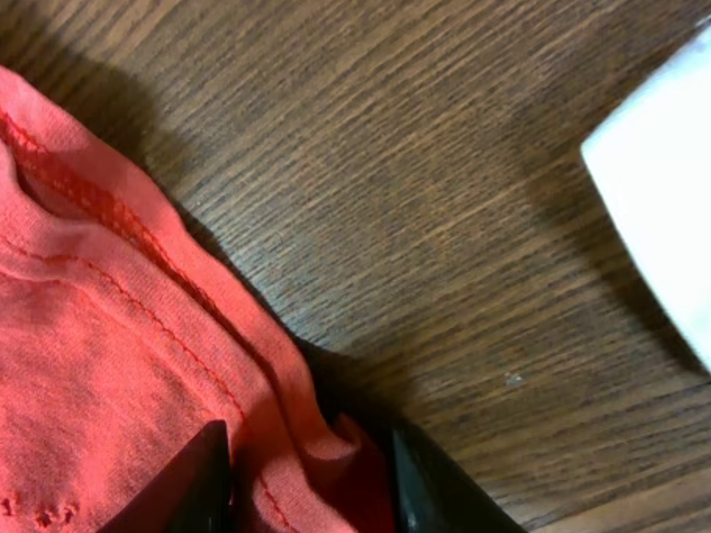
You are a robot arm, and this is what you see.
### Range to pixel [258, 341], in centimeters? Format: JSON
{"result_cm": 9.8}

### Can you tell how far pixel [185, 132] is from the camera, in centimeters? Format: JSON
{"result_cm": 10.0}

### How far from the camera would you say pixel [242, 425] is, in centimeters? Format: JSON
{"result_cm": 9.5}

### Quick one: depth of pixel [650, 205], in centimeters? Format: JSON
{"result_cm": 7.0}

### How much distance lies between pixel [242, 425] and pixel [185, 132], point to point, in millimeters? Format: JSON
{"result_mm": 59}

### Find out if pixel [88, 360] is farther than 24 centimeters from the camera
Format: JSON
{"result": false}

